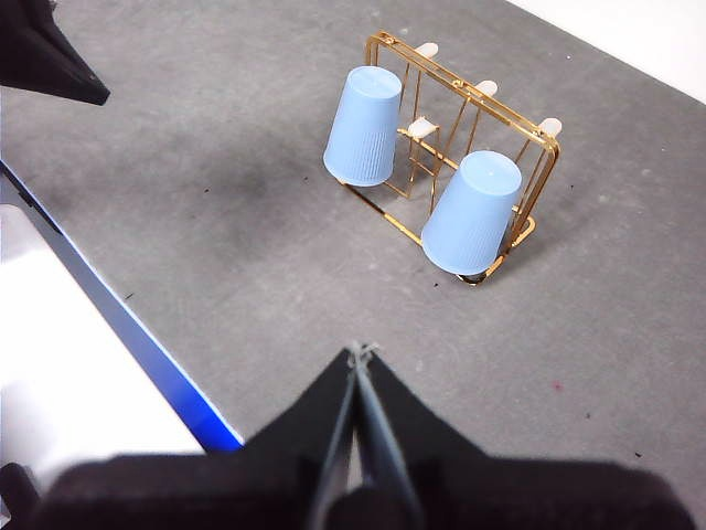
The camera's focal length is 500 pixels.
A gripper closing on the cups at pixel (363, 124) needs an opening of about 0.065 m.
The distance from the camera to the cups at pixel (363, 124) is 0.486 m.
